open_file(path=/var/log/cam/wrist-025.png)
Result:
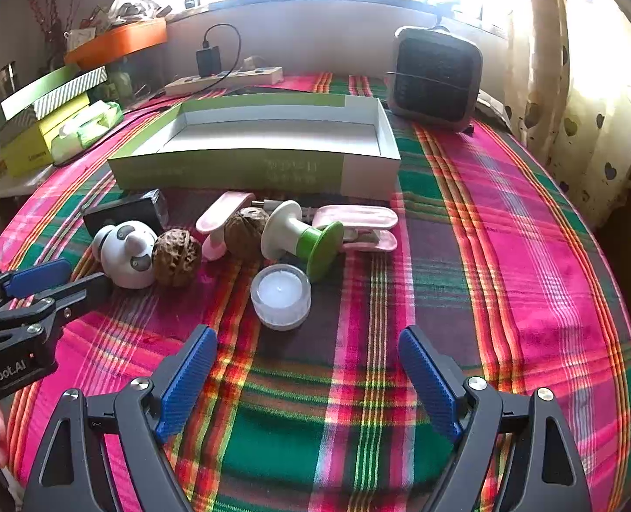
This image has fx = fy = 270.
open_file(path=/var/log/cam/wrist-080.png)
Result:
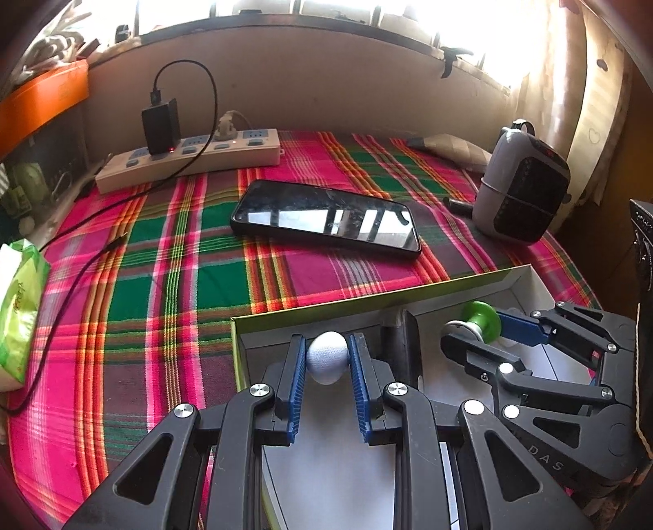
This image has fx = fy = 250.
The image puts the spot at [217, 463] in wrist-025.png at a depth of 7.9 centimetres.
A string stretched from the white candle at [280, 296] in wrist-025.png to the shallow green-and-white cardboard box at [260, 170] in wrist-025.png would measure 10.0 centimetres.
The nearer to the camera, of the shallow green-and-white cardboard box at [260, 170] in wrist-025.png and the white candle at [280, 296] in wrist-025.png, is the white candle.
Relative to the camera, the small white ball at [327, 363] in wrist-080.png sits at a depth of 11.0 centimetres.
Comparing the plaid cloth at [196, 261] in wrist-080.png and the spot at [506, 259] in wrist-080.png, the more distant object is the spot at [506, 259] in wrist-080.png.
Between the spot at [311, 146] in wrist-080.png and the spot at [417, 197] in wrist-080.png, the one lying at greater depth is the spot at [311, 146] in wrist-080.png.
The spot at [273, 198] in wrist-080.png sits 21.3 centimetres from the camera.
